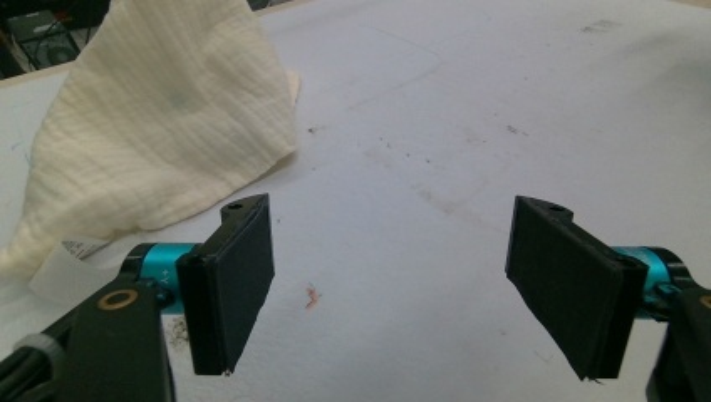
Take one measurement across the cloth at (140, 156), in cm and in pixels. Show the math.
True size: about 11.4 cm
Opposite edges: (95, 35), (166, 225)
Size in the image = sqrt((166 - 95)^2 + (225 - 35)^2) = 203 px
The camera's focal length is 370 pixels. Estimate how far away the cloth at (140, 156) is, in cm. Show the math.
Distance from the camera = focal length * true size / size in the image = 370 * 11.4 / 203 = 20.8 cm
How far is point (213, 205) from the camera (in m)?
0.220
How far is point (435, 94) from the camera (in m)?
0.304
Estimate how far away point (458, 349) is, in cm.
15.6
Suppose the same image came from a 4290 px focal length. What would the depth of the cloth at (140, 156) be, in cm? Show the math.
Distance from the camera = focal length * true size / size in the image = 4290 * 11.4 / 203 = 240.9 cm
